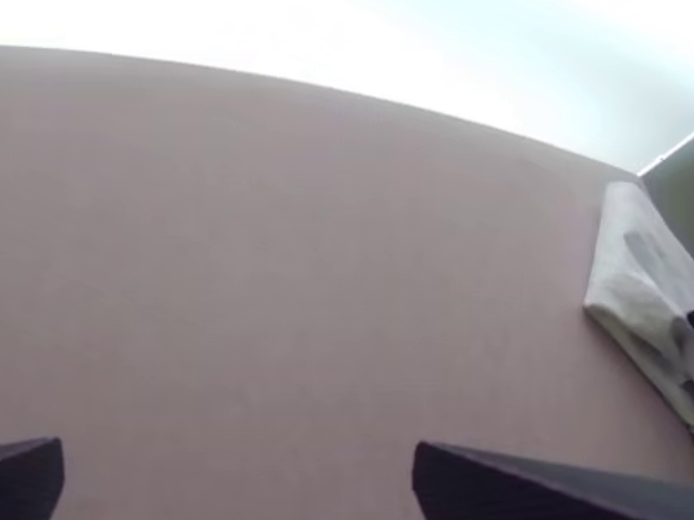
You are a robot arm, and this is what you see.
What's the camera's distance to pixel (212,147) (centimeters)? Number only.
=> 40.4
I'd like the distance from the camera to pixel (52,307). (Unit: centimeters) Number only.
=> 29.0
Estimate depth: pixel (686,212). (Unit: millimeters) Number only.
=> 1336
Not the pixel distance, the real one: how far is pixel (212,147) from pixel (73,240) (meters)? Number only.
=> 0.129
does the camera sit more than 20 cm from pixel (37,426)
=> Yep.
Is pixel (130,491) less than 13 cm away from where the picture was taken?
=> Nope.
